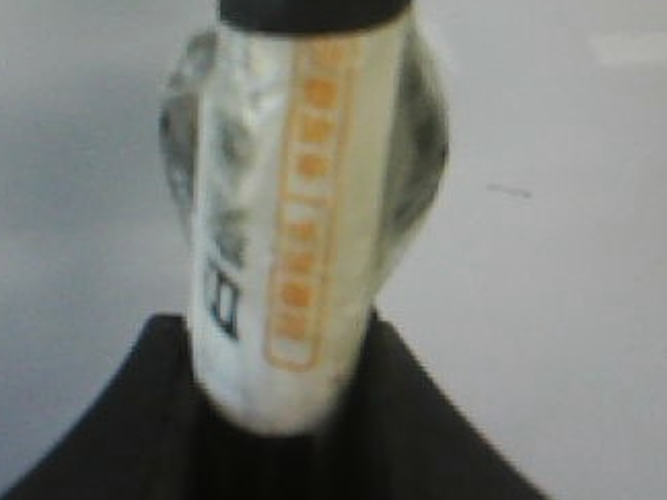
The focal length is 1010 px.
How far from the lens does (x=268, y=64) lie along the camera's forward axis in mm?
80

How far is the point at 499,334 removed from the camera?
0.634 feet

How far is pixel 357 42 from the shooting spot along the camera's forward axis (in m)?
0.079

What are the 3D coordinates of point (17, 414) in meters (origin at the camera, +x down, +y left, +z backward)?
(0.036, 0.070, -0.224)

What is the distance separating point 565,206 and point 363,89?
9.9 centimetres

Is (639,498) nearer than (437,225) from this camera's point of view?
No

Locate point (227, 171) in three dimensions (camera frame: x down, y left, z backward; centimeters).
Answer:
(-0.7, 0.9, -8.6)

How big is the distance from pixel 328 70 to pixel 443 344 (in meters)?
0.121

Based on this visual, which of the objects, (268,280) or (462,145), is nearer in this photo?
(268,280)

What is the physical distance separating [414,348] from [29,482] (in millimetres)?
120

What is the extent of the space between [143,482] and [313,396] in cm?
2.0

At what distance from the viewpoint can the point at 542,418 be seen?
212 mm

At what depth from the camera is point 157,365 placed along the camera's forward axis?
0.340 feet

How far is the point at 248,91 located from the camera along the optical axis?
0.082 metres

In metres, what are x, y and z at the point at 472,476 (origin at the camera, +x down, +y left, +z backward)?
(0.019, -0.012, -0.088)

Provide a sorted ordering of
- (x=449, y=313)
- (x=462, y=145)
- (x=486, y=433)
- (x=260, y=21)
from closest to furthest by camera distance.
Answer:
(x=260, y=21)
(x=462, y=145)
(x=449, y=313)
(x=486, y=433)

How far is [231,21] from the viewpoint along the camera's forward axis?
81 millimetres

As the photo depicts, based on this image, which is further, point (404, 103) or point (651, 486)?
point (651, 486)

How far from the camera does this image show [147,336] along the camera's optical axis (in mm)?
110

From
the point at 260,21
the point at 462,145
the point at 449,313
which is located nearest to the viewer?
the point at 260,21

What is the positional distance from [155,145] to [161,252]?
0.027 meters

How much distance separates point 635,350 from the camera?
0.654ft

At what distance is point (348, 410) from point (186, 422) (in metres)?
0.017
